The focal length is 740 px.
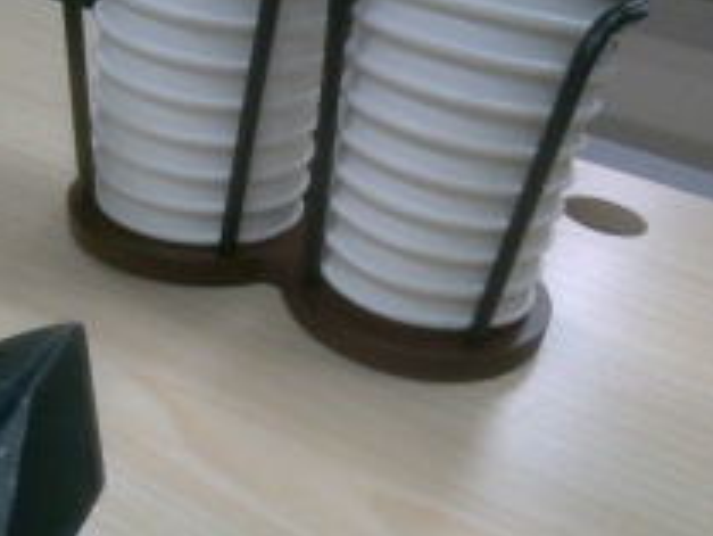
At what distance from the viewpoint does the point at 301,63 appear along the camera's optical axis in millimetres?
265

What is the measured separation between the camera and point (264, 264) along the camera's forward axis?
290 millimetres

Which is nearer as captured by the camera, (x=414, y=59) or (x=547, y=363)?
(x=414, y=59)

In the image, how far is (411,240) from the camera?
24.1cm

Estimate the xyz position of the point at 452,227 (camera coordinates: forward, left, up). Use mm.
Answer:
(234, -30, 13)

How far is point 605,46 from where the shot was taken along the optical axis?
0.210 m

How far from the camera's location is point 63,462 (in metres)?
0.081

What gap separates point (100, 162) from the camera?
290 mm

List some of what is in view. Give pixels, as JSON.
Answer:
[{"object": "wire rack", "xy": [315, 285]}]

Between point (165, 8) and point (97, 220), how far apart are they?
92mm

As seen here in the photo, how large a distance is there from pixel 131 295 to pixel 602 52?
18.1 centimetres

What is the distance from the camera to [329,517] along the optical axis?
199 millimetres

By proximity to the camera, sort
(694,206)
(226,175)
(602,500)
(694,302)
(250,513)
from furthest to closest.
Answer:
(694,206) > (694,302) > (226,175) > (602,500) > (250,513)

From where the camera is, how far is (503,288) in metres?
0.245

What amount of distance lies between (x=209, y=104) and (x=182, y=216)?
0.046 metres

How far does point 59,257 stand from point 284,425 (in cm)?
12.3

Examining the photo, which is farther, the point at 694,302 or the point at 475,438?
the point at 694,302

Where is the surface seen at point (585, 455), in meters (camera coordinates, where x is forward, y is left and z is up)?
(0.235, -0.074, -0.061)
